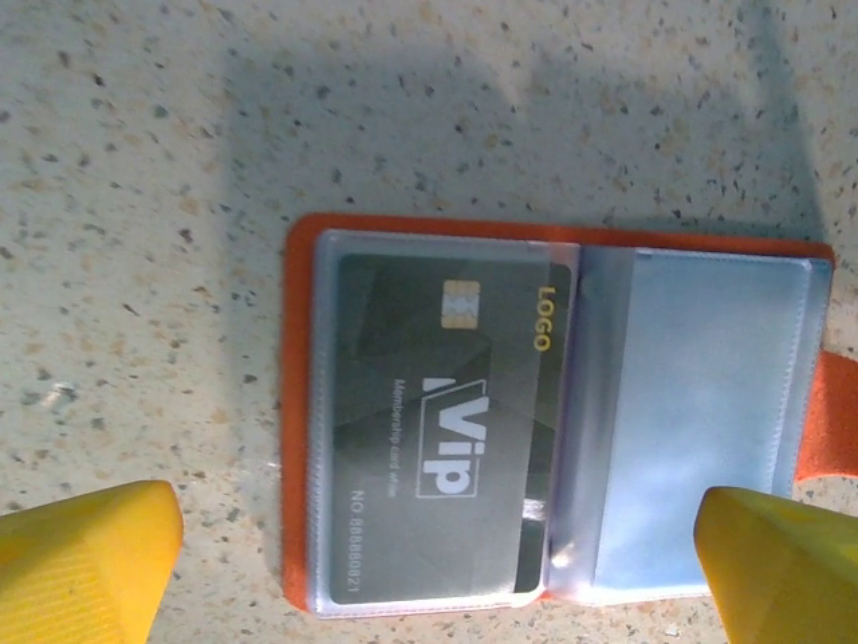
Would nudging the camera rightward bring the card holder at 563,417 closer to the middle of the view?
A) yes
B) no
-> A) yes
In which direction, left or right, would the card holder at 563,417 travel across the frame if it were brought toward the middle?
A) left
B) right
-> A) left
